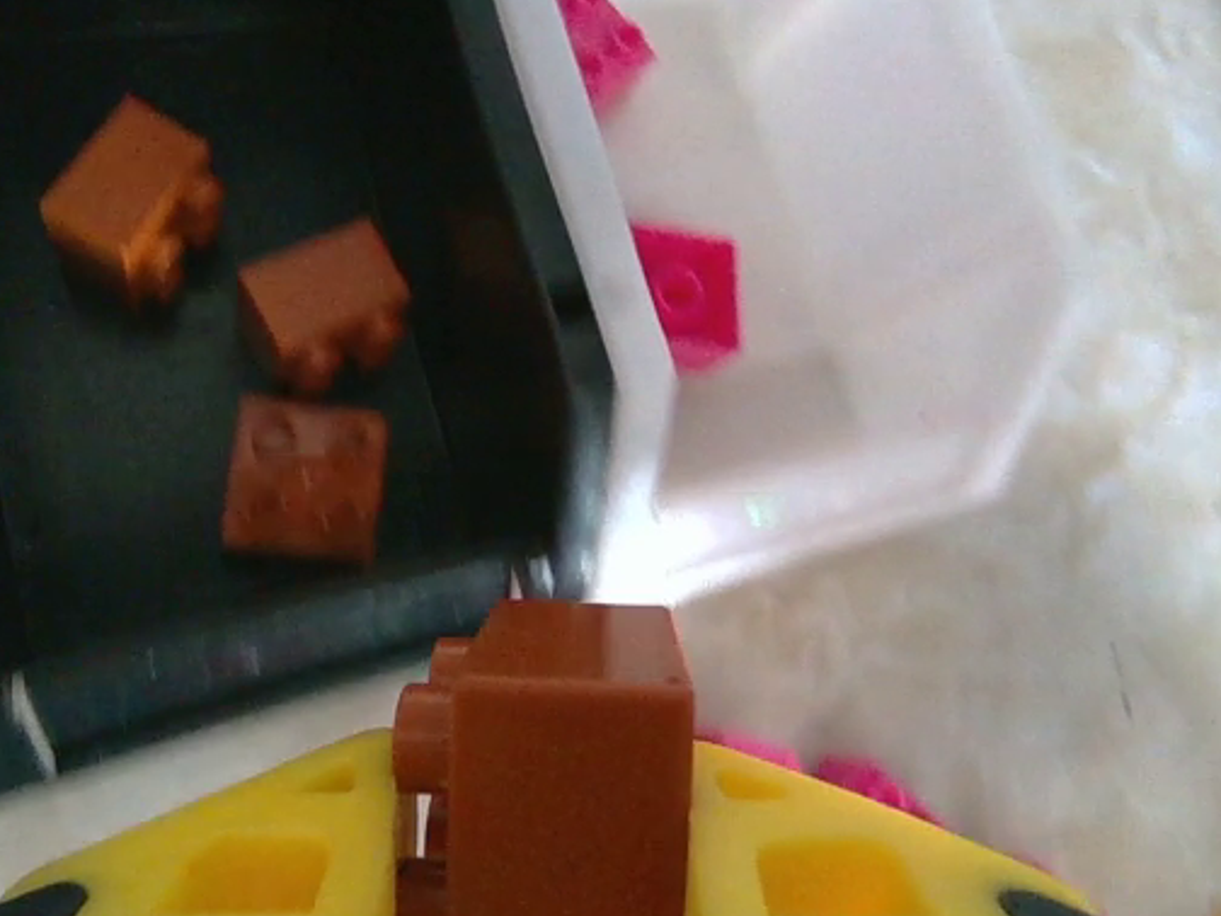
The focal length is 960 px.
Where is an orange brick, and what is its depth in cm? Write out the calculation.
Pixel: (572, 750)
Opposite edges: (398, 806), (689, 806)
Span in pixels = 689 - 398 = 291 px
Physical span ≈ 2.3 cm
Depth = focal length × physical span / span in pixels = 960 × 2.3 / 291 = 7.6 cm
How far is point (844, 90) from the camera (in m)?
0.25
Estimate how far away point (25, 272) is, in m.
0.21
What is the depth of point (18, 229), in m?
0.21
